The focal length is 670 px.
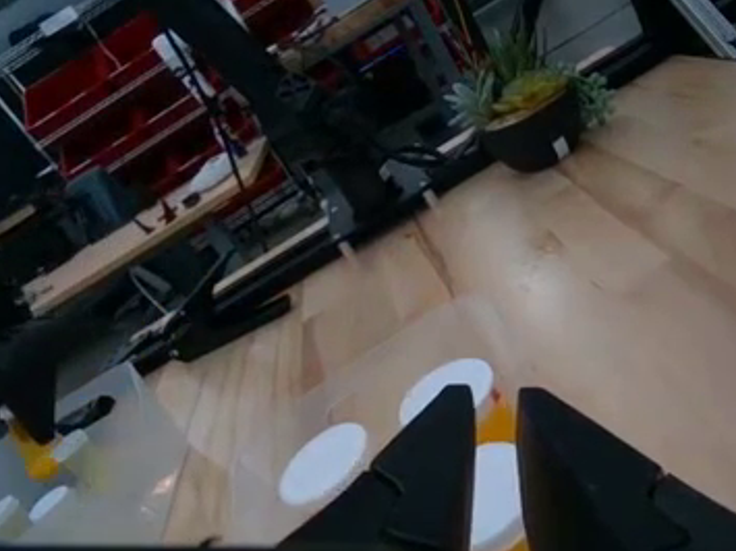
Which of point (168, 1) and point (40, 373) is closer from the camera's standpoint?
point (40, 373)

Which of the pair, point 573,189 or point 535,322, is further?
point 573,189

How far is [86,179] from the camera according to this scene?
3.561m

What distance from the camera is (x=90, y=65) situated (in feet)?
12.371

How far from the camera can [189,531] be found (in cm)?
44.5

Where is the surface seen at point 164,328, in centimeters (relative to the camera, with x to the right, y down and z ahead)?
(-22.3, 6.0, 77.4)

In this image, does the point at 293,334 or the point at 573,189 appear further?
the point at 293,334

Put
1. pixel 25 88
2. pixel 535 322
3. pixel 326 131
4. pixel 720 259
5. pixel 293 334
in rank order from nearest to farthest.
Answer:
pixel 720 259 < pixel 535 322 < pixel 293 334 < pixel 326 131 < pixel 25 88

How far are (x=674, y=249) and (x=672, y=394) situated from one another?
131mm

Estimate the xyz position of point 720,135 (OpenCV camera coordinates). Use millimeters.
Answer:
(270, -108, 491)

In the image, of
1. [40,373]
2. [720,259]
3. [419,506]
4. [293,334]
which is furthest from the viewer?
[293,334]

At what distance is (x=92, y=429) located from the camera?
0.584 meters

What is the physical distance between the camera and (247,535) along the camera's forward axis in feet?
1.330

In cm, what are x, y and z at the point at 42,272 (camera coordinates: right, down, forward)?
(-158.5, -1.0, 349.1)

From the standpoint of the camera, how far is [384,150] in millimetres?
747

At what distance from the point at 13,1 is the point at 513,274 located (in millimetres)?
4097

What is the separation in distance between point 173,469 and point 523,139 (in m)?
0.413

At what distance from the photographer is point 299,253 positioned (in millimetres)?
785

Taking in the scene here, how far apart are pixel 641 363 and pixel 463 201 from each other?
365mm

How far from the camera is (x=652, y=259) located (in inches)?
15.98

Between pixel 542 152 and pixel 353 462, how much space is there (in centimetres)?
42.5

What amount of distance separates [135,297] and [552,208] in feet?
10.374

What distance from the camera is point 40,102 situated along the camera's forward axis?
379.9 cm
